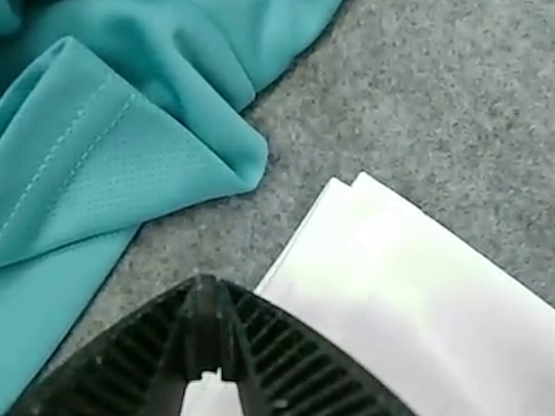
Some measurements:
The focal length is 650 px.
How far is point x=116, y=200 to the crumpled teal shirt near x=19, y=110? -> 2.9 centimeters
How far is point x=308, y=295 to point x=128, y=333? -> 6.1 centimeters
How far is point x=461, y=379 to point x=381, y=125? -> 6.5 centimeters
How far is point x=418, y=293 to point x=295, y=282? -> 3.1 centimeters
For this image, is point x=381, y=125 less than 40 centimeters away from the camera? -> Yes
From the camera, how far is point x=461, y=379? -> 16.2 centimeters
